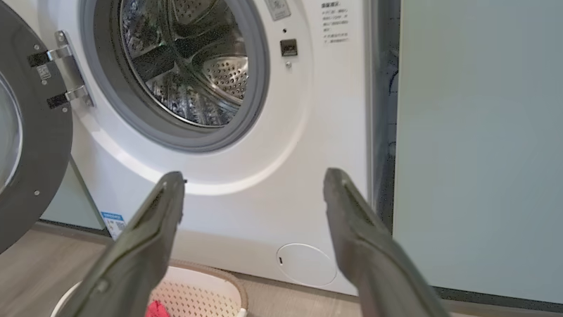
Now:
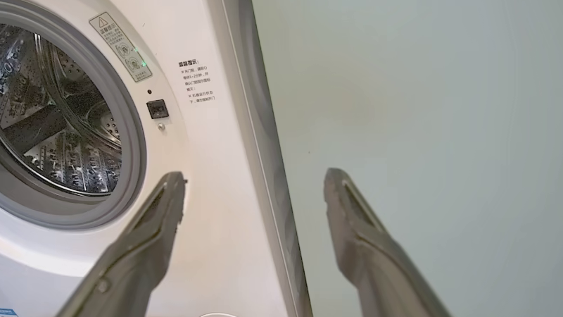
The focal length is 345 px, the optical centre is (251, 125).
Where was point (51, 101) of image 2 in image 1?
[163, 42]
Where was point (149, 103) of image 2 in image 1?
[282, 42]
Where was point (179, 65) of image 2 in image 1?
[321, 7]
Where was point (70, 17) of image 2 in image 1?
out of view
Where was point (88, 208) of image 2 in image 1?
[200, 135]
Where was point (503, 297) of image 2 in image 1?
out of view
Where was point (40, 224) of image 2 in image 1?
[160, 142]
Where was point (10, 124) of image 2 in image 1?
[133, 56]
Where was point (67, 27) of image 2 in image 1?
out of view
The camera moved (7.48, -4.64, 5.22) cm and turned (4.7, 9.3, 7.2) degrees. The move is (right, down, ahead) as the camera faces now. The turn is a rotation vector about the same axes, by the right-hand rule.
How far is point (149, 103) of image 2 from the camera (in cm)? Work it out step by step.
Same point in image 1: (282, 42)
Lens distortion: small
Without the rotation = (282, 42) rotated by (-4.7, -9.3, -7.2) degrees = (217, 72)
Parallax in x = 217 - 149 = 68 px
Pixels from centre = 217 - 251 = -34 px
Depth = (focal length × move right - pixels from centre × move ahead) / parallax = (345 × 7.48 - (-34) × 5.22) / 68 = (2580.6 - (-177.48)) / 68 = 2758.08 / 68 = 40.6 cm
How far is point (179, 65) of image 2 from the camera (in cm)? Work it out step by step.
Same point in image 1: (321, 7)
Lens distortion: small
Without the rotation = (321, 7) rotated by (-4.7, -9.3, -7.2) degrees = (250, 35)
Parallax in x = 250 - 179 = 71 px
Pixels from centre = 250 - 251 = -1 px
Depth = (focal length × move right - pixels from centre × move ahead) / parallax = (345 × 7.48 - (-1) × 5.22) / 71 = (2580.6 - (-5.22)) / 71 = 2585.82 / 71 = 36.4 cm
